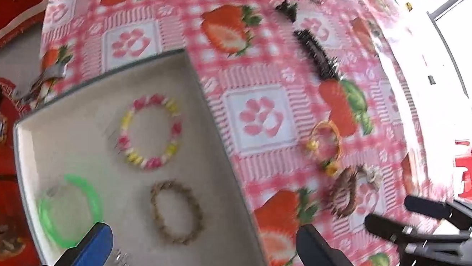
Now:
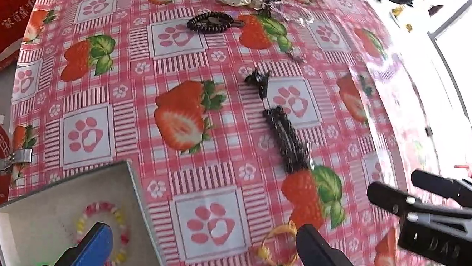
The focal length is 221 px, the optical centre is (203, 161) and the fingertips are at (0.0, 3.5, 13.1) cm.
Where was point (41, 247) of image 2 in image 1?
[72, 157]
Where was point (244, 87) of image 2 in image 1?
[276, 13]
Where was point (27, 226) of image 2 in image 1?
[57, 135]
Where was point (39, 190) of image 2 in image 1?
[78, 88]
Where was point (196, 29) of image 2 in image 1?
out of view
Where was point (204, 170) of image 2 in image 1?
[251, 69]
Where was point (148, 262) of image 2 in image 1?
[202, 153]
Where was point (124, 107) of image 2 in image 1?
[170, 21]
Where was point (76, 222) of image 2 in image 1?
[122, 117]
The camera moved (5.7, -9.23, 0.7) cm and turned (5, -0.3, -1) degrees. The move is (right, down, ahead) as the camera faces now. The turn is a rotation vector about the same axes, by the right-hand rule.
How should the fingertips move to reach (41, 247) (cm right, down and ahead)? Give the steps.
Match in image 1: (72, 157)
Lens distortion: too large to triangulate
Estimated depth ≈ 20.0 cm
Right of the camera ≈ -19.8 cm
Down from the camera ≈ 10.5 cm
Offset = (right, down, depth) - fingertips = (-19.8, 10.5, 20.0) - (0.0, 3.5, 13.1) = (-19.8, 7.0, 6.9) cm
Between the fingers? no
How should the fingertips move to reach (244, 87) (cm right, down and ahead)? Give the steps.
Match in image 1: (276, 13)
Lens distortion: too large to triangulate
Estimated depth ≈ 25.7 cm
Right of the camera ≈ 4.9 cm
Down from the camera ≈ -9.0 cm
Offset = (right, down, depth) - fingertips = (4.9, -9.0, 25.7) - (0.0, 3.5, 13.1) = (4.9, -12.5, 12.6) cm
Between the fingers? no
